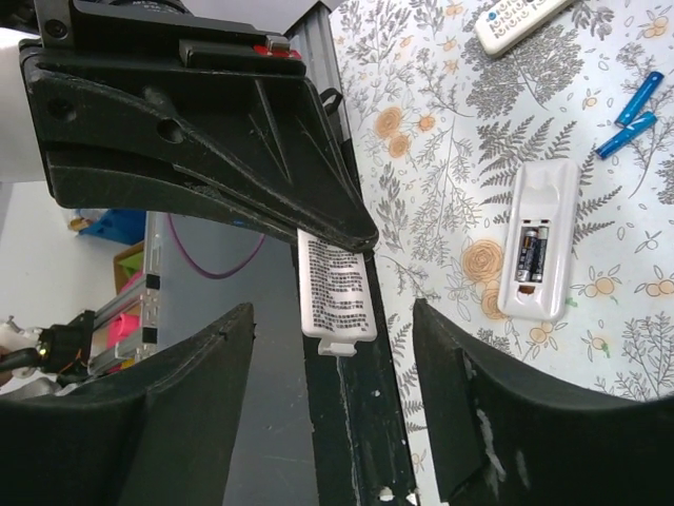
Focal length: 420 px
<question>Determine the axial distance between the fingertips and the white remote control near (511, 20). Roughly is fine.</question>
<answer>Approx. 13 in</answer>
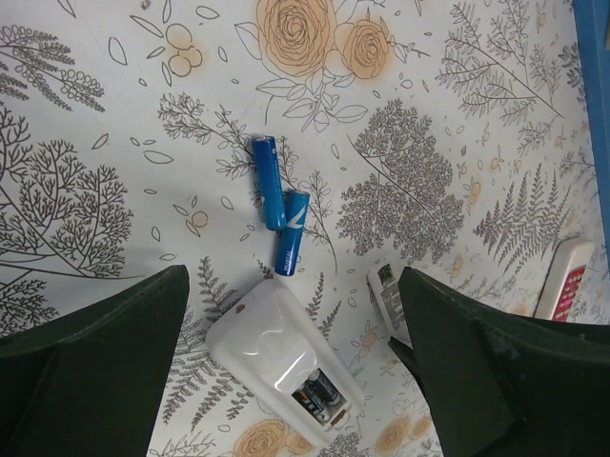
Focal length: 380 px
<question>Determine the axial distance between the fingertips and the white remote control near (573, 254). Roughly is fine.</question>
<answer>Approx. 5 in</answer>
